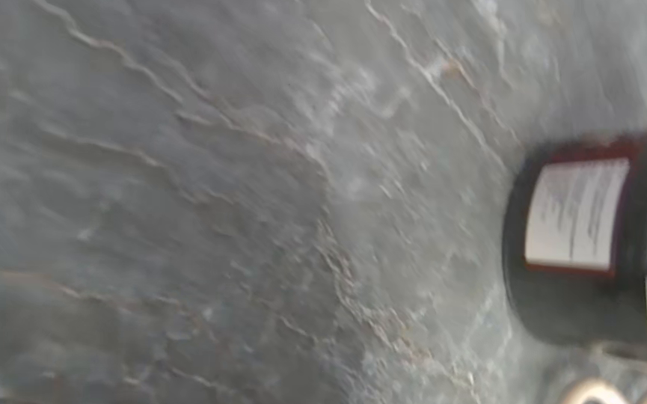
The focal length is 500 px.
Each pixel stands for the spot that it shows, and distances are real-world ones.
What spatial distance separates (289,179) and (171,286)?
0.04m

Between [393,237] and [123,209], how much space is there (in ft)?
0.23

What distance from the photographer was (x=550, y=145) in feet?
0.57

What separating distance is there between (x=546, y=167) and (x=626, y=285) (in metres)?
0.04

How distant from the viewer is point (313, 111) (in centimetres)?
12.0

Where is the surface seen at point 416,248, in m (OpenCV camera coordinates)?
(0.026, 0.013, 0.139)

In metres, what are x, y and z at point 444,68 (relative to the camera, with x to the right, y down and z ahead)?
(0.034, -0.034, 0.145)

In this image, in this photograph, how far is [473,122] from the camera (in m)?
0.15

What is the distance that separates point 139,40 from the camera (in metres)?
0.10

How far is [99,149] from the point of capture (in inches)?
3.70

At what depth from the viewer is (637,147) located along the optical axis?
141mm

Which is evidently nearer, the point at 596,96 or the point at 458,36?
the point at 458,36

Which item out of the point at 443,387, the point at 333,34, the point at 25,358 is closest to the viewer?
the point at 25,358

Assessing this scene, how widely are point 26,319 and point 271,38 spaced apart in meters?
0.07

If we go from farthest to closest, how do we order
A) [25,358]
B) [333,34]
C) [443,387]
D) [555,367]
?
1. [555,367]
2. [443,387]
3. [333,34]
4. [25,358]

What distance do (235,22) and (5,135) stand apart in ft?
0.16

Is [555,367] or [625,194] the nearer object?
[625,194]

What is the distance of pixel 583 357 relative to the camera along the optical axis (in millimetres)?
191

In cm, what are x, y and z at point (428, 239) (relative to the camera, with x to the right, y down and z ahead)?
(3.0, 1.1, 14.2)

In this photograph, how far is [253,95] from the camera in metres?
0.11

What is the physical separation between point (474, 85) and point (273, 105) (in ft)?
0.22

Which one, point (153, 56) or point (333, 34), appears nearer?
point (153, 56)

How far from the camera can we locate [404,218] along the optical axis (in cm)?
13.7
